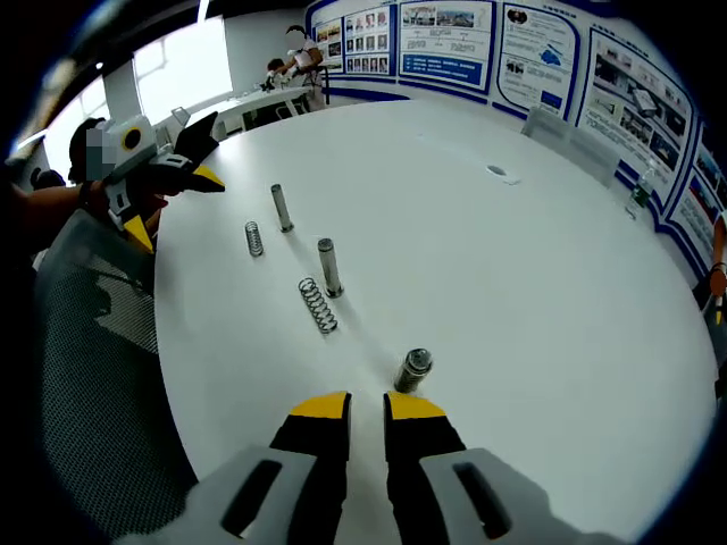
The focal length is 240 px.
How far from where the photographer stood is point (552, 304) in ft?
0.66

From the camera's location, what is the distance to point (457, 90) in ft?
5.49

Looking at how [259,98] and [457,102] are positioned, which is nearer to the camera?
[259,98]

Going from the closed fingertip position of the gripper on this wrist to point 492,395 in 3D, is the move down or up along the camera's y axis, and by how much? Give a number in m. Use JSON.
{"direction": "down", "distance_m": 0.027}

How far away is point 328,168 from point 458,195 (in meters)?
0.21

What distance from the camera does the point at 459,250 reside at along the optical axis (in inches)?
9.67

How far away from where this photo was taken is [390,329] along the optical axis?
188 millimetres

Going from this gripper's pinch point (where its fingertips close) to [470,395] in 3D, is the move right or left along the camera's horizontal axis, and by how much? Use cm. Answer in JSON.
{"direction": "right", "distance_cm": 7.2}

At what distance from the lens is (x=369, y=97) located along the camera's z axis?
8.621 ft

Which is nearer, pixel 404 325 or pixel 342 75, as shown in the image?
pixel 404 325

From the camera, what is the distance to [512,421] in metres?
0.14

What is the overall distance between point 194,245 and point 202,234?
0.02 metres

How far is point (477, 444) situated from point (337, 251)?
0.708 ft

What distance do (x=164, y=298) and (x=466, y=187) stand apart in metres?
0.45

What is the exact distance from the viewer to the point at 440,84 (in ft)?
5.79

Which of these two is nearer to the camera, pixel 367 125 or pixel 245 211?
pixel 245 211

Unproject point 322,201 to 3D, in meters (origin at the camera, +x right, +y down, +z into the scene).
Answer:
(-0.061, -0.105, 0.302)

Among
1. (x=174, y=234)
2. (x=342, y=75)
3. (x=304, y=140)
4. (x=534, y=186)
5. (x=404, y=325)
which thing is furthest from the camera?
(x=342, y=75)

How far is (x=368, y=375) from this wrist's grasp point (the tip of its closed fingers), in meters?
0.04

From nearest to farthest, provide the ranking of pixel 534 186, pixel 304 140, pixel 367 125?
pixel 534 186 < pixel 304 140 < pixel 367 125

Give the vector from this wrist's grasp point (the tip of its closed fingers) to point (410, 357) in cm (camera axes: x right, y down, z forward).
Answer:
(1.8, -2.3, -0.9)

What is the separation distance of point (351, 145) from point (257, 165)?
7.70 inches

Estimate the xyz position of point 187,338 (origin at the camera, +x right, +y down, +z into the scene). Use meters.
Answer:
(-0.172, 0.056, 0.176)

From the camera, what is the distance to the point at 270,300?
0.675 feet

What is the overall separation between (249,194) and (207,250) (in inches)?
4.87

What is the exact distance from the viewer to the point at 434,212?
28.6 cm

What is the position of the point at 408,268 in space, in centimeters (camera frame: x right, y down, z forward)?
(3.9, -1.1, 22.9)
